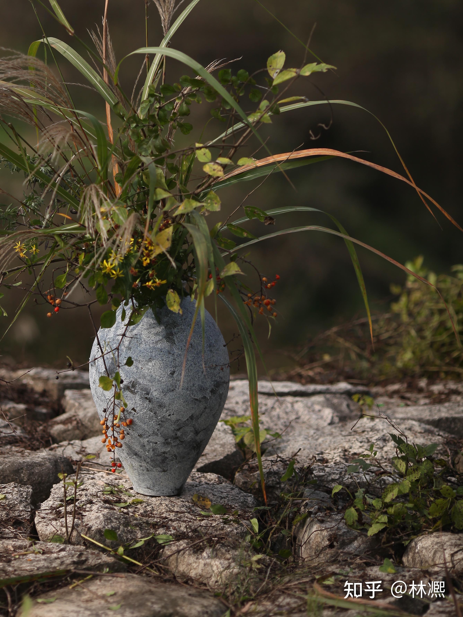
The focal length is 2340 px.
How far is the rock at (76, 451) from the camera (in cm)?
354.5
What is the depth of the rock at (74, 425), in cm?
369.0
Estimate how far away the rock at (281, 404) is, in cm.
374.7
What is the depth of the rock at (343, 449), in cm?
350.8
